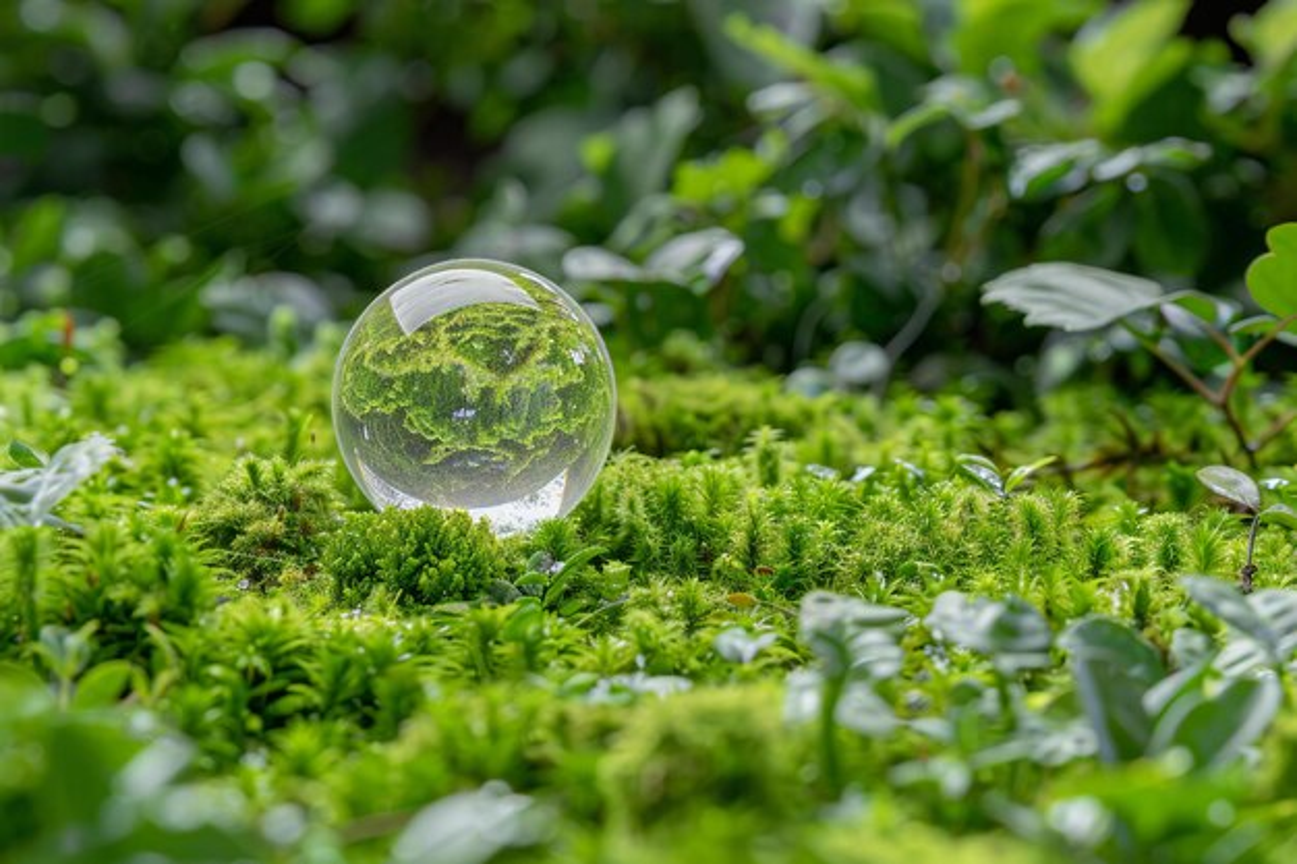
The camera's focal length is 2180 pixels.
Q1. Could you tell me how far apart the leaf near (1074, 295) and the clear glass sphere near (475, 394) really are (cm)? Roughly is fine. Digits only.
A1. 20

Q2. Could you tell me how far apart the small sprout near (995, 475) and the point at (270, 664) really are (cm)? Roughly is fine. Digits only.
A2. 22

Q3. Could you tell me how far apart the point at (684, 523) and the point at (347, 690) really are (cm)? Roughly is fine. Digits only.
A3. 14

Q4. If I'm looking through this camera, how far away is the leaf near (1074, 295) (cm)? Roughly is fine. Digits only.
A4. 68

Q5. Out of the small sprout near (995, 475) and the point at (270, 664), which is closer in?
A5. point at (270, 664)

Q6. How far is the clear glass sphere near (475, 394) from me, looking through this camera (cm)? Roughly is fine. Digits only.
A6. 60

